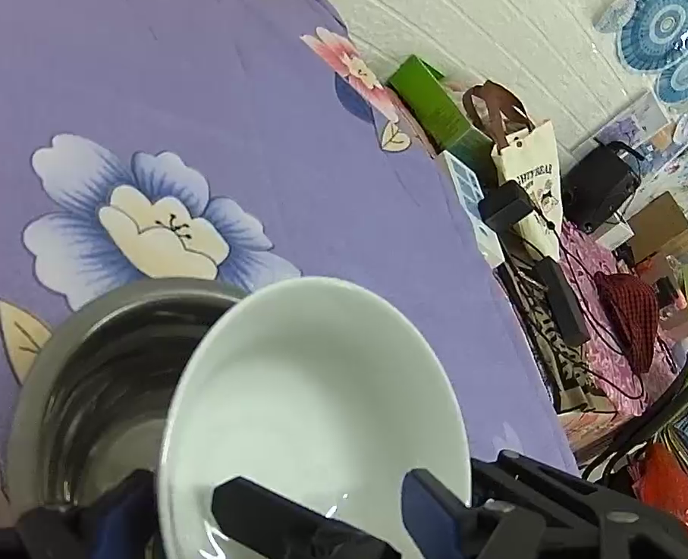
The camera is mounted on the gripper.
(1) I need the actual distance from point (174, 118) to point (429, 179), not the on-screen one. Use metres.
Solution: Estimated: 0.264 metres.
(2) Distance from camera: which is greater, point (174, 118) or point (228, 513)?
Solution: That would be point (174, 118).
(3) Say how far point (538, 535) is from point (228, 513). Use metres.
Solution: 0.084 metres or so.
